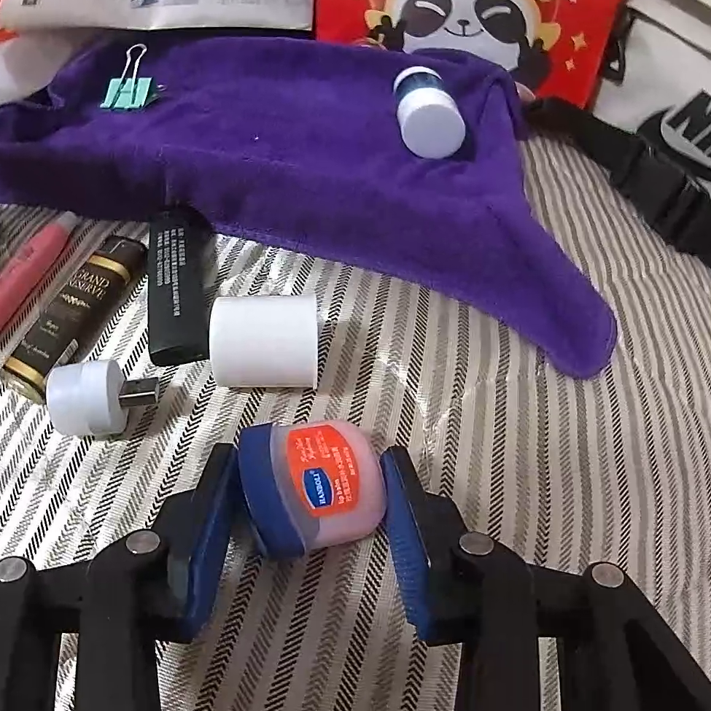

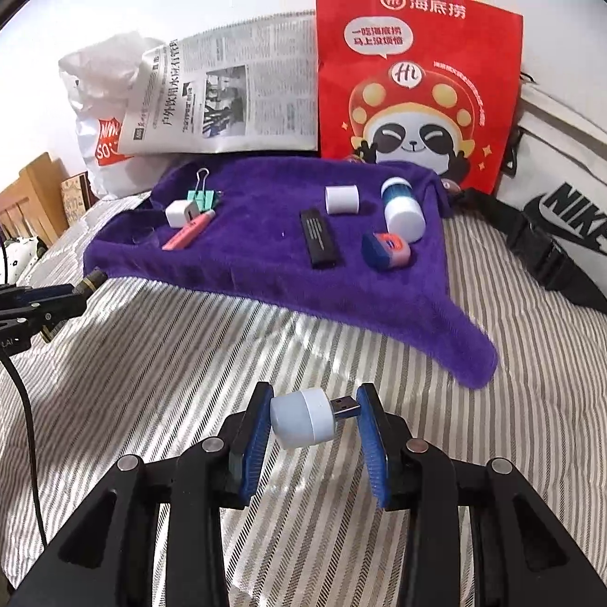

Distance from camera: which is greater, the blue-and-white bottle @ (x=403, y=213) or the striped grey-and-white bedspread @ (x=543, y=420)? The blue-and-white bottle
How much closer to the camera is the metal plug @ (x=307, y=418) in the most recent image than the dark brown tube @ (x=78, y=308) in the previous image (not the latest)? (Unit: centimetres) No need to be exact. 5 centimetres
